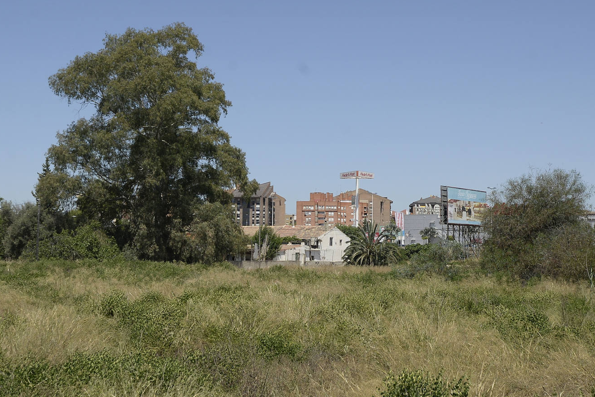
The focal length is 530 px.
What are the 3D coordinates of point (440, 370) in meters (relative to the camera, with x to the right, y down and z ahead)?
(1.82, 2.18, 6.76)

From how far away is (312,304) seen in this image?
1284cm

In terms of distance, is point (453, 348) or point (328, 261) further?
point (328, 261)

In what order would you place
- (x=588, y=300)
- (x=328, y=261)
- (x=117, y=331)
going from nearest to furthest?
(x=117, y=331), (x=588, y=300), (x=328, y=261)

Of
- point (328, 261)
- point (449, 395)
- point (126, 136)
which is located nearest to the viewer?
point (449, 395)

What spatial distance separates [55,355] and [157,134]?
28970mm

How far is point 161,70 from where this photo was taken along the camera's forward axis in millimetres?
33017

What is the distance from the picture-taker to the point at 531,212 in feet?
79.5

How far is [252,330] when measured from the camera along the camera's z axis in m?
9.90

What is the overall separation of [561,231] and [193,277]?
15.9 m

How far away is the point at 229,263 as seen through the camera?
119 ft

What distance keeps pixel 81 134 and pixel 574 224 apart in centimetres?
2870

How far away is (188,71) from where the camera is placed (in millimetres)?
37205

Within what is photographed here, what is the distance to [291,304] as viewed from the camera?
503 inches

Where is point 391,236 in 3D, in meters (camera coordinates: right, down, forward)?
(6.92, 2.81, 39.16)

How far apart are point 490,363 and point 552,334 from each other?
8.42 ft

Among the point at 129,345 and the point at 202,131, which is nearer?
the point at 129,345

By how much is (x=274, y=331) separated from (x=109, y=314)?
13.1ft

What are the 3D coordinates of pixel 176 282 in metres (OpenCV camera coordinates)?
(-4.65, 3.25, 20.44)

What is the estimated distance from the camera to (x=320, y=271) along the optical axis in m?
29.7

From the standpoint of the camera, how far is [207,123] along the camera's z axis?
1417 inches

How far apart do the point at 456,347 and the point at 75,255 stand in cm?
3007

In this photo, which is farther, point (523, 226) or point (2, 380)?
point (523, 226)
